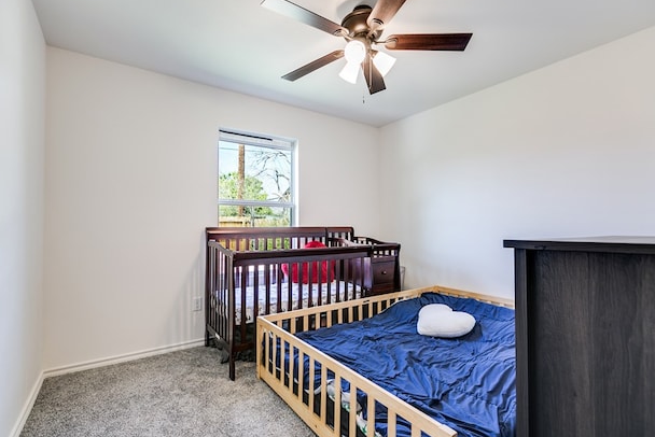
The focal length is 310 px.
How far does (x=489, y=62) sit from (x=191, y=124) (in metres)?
2.55

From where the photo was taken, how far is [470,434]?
3.97 ft

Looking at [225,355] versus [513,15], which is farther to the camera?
[225,355]

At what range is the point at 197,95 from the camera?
2.84 metres

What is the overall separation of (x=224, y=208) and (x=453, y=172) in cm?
237

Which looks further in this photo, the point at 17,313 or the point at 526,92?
the point at 526,92

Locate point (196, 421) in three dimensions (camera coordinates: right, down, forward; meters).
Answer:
(-0.70, 1.09, 1.68)

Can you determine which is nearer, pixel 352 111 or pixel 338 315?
pixel 338 315

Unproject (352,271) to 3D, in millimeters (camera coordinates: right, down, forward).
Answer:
(238, 502, 2935)

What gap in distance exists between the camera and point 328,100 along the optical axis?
3.22m

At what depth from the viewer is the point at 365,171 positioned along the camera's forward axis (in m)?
4.03

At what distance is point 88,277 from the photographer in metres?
2.36

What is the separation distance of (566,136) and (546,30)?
83cm

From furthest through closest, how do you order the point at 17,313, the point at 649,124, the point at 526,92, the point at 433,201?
1. the point at 433,201
2. the point at 526,92
3. the point at 649,124
4. the point at 17,313

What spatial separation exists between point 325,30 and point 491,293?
260cm

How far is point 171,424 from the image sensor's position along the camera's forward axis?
166 cm

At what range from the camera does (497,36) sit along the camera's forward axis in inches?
83.2

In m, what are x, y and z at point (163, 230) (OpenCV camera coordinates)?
(-1.40, 0.11, 2.66)

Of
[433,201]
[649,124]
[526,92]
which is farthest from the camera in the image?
[433,201]

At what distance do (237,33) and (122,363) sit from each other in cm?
257

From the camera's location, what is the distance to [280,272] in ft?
7.78

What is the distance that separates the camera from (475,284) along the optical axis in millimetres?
3049

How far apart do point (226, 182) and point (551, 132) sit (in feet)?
9.47
